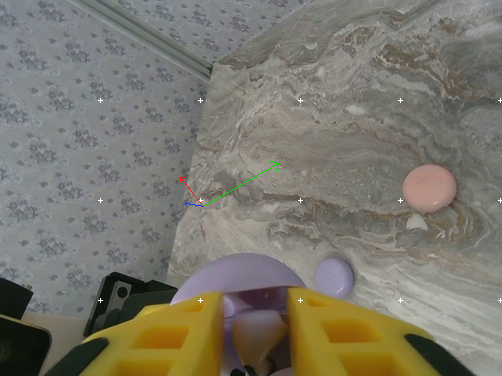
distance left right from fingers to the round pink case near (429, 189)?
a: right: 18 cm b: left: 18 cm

a

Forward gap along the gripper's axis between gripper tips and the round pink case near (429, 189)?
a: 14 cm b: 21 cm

b

